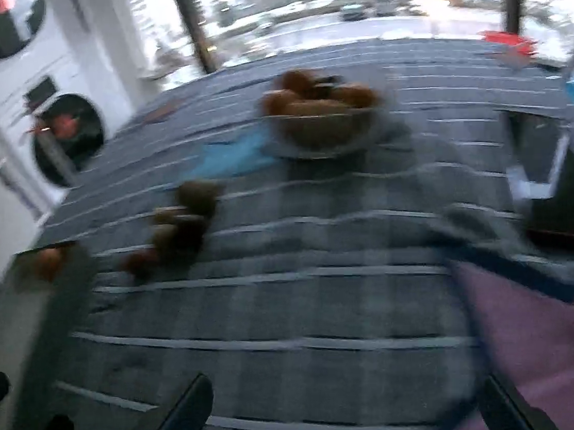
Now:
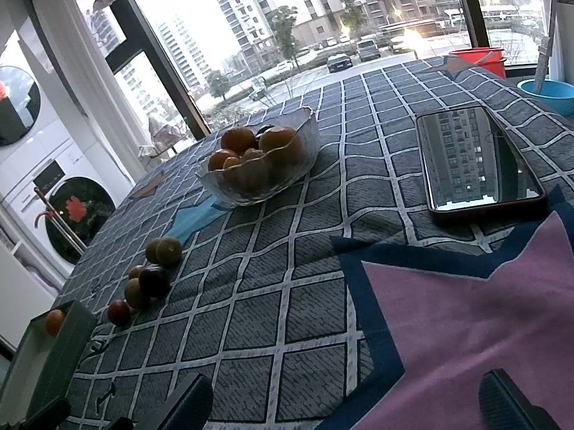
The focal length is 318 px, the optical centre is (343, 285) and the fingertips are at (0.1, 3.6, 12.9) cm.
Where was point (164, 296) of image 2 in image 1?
[197, 250]
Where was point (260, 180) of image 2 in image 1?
[329, 136]
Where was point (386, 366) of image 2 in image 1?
[488, 377]
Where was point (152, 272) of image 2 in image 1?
[194, 221]
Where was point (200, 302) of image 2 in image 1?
[253, 268]
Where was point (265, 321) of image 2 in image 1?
[355, 309]
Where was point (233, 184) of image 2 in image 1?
[294, 133]
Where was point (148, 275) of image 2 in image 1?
[186, 224]
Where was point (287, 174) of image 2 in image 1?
[354, 135]
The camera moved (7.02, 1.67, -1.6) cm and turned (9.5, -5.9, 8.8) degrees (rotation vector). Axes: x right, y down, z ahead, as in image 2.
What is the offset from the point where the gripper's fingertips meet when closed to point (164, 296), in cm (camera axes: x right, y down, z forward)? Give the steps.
Match in image 1: (197, 250)
Lens distortion: too large to triangulate
Estimated depth ≈ 23.7 cm
Right of the camera ≈ -15.1 cm
Down from the camera ≈ 0.9 cm
From the fingertips = (right, down, depth) - fingertips = (-15.1, 0.9, 23.7) - (0.1, 3.6, 12.9) = (-15.2, -2.7, 10.8) cm
Would the fingertips close on that exact spot? no
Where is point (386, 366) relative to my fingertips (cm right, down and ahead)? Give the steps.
Match in image 1: (488, 377)
Lens distortion: too large to triangulate
Estimated depth ≈ 13.4 cm
Right of the camera = (x - centre x) * depth / focal length = (386 - 343) * 13.4 / 318 = 1.8 cm
Down from the camera = (y - centre y) * depth / focal length = (366 - 285) * 13.4 / 318 = 3.4 cm
From the fingertips = (right, down, depth) - fingertips = (1.8, 3.4, 13.4) - (0.1, 3.6, 12.9) = (1.7, -0.2, 0.5) cm
Would the fingertips close on that exact spot? yes
